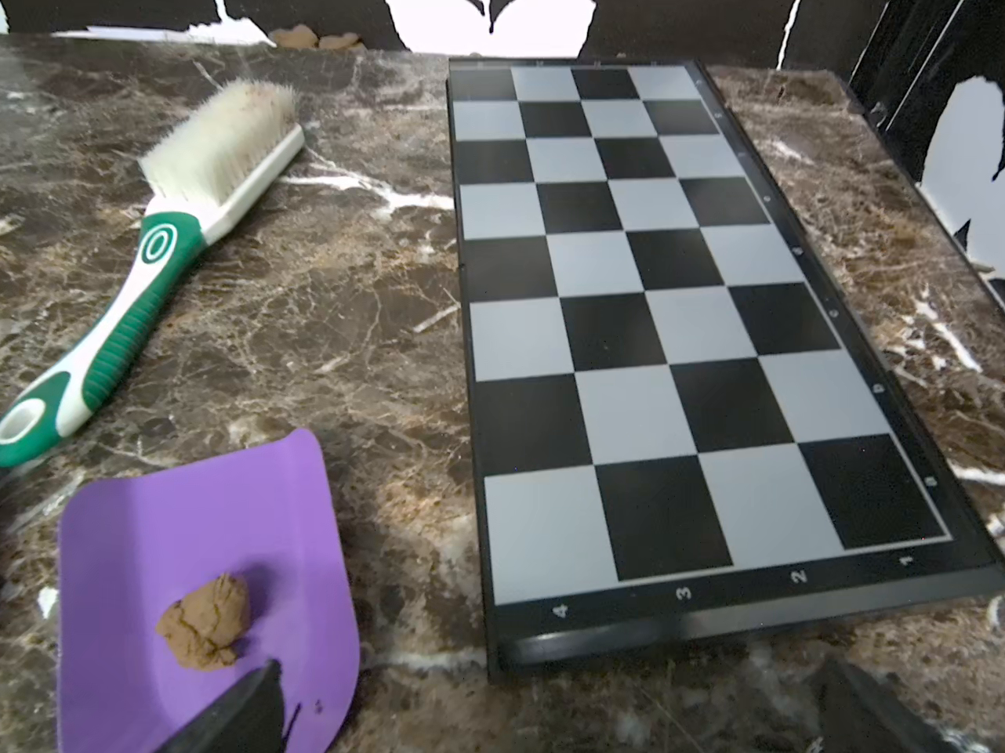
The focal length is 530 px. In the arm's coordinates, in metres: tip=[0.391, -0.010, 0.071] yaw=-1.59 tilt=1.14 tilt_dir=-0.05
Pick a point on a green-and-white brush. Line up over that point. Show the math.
Green-and-white brush: pixel (156, 256)
Where the gripper would land: (530, 739)
Offset right in the image: about -0.153 m
Offset up in the image: about 0.148 m
Image right, in the arm's axes = (cos(yaw), sin(yaw)) = (cos(-1.59), sin(-1.59)) = (-0.019, -1.000)
Image up, in the arm's axes = (-sin(yaw), cos(yaw)) = (1.000, -0.019)
Move = offset right * image right + offset up * image up = -0.153 * (-0.019, -1.000) + 0.148 * (1.000, -0.019) = (0.151, 0.150) m
Goal = tip + move = (0.391, -0.010) + (0.151, 0.150) = (0.542, 0.140) m
Distance to move = sqrt(0.151^2 + 0.150^2) = 0.213 m
Lined up already (within 0.02 m)? 0.213 >= 0.02, so no
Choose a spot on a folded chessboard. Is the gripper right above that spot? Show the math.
Folded chessboard: pixel (676, 330)
Where the gripper would land: (530, 739)
Offset right in the image: about 0.048 m
Offset up in the image: about 0.113 m
Image right, in the arm's axes = (cos(yaw), sin(yaw)) = (cos(-1.59), sin(-1.59)) = (-0.019, -1.000)
Image up, in the arm's axes = (-sin(yaw), cos(yaw)) = (1.000, -0.019)
Move = offset right * image right + offset up * image up = 0.048 * (-0.019, -1.000) + 0.113 * (1.000, -0.019) = (0.112, -0.050) m
Goal = tip + move = (0.391, -0.010) + (0.112, -0.050) = (0.503, -0.060) m
Distance to move = sqrt(0.112^2 + (-0.050)^2) = 0.123 m
Lined up (within 0.02 m)? 0.123 >= 0.02, so no
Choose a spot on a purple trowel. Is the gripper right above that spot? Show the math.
Purple trowel: pixel (146, 542)
Where the gripper would land: (530, 739)
Offset right in the image: about -0.108 m
Offset up in the image: about 0.039 m
Image right, in the arm's axes = (cos(yaw), sin(yaw)) = (cos(-1.59), sin(-1.59)) = (-0.019, -1.000)
Image up, in the arm's axes = (-sin(yaw), cos(yaw)) = (1.000, -0.019)
Move = offset right * image right + offset up * image up = -0.108 * (-0.019, -1.000) + 0.039 * (1.000, -0.019) = (0.041, 0.107) m
Goal = tip + move = (0.391, -0.010) + (0.041, 0.107) = (0.432, 0.097) m
Distance to move = sqrt(0.041^2 + 0.107^2) = 0.115 m
Lined up (within 0.02 m)? 0.115 >= 0.02, so no
